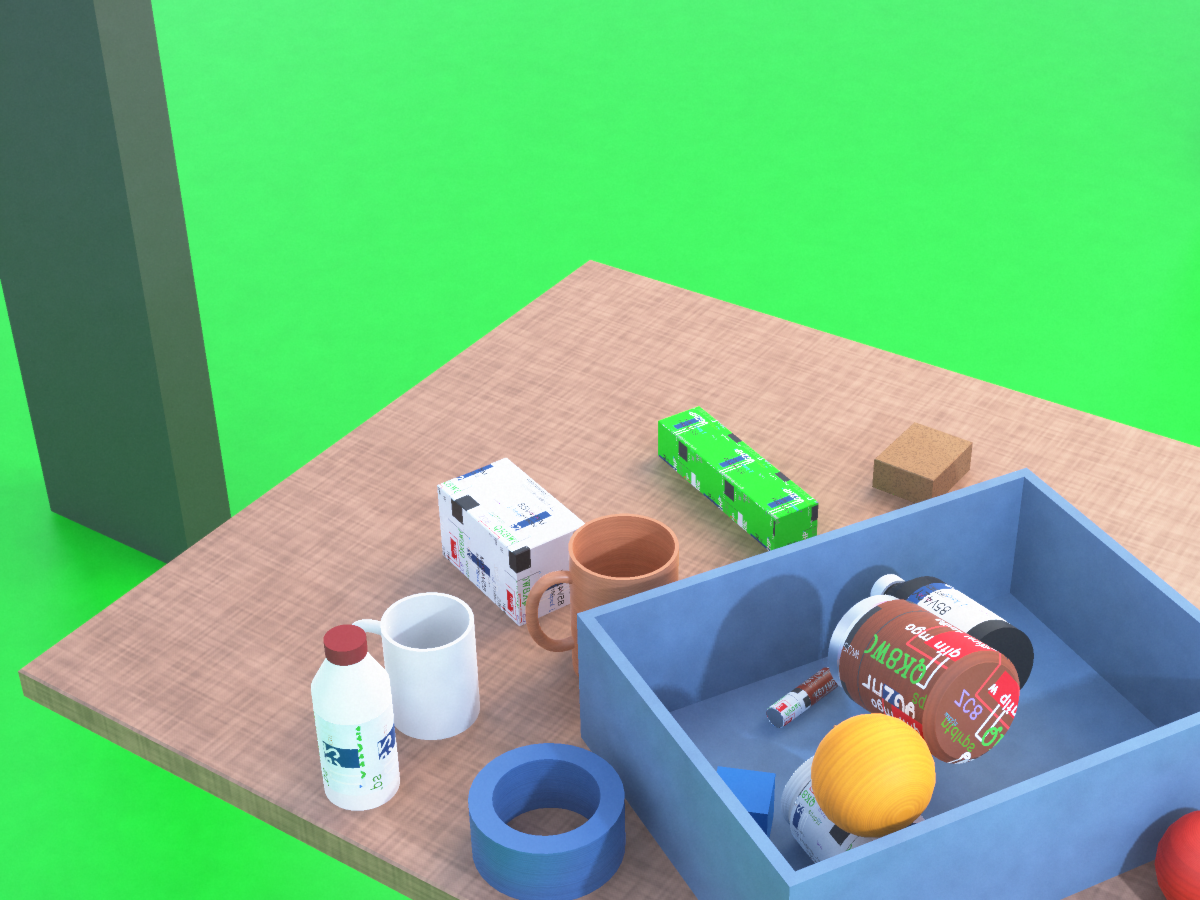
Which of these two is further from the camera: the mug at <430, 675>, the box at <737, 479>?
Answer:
The box
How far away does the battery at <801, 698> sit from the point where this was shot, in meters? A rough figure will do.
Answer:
1.5 m
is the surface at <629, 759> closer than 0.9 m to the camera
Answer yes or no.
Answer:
No
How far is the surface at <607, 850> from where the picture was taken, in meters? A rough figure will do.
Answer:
1.3 m
